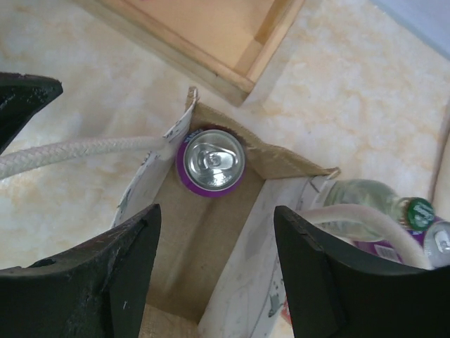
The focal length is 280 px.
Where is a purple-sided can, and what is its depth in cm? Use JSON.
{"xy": [209, 160], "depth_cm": 24.1}
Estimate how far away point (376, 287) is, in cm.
5.2
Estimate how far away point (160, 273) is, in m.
0.33
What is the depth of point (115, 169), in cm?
33.3
